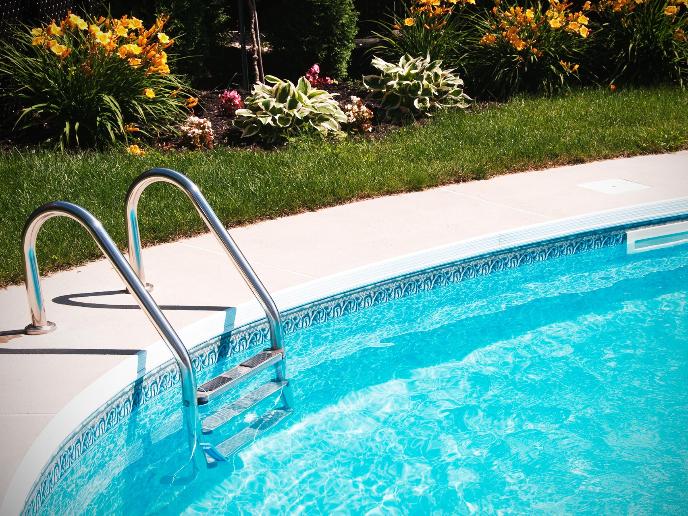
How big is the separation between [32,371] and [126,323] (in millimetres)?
567

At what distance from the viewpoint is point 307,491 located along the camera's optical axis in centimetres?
289

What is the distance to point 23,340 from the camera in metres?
3.30

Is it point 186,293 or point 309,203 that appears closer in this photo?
point 186,293

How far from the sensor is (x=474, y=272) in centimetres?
453

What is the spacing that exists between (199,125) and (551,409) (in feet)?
15.0

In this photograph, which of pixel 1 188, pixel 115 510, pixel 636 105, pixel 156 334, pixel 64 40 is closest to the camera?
pixel 115 510

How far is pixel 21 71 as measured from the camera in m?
6.49

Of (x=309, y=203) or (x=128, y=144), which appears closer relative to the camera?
(x=309, y=203)

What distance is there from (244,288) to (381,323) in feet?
2.91

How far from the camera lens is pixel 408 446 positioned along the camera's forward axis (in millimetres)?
3156

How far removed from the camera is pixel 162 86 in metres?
7.30

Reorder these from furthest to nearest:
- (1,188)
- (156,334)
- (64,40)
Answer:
(64,40) → (1,188) → (156,334)

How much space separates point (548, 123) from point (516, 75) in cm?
178

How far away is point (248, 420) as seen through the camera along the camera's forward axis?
10.9ft

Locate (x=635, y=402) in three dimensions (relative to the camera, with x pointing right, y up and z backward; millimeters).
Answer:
(1528, -758, -3460)

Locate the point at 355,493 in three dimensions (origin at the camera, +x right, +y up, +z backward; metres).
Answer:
(0.05, -1.02, -2.89)

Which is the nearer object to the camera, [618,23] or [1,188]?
[1,188]

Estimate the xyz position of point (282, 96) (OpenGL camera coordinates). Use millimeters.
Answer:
(-639, 1690, -6972)

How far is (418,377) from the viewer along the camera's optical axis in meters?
3.70

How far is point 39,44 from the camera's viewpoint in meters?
6.53

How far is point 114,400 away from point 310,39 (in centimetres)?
677

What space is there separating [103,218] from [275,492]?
2.63 meters
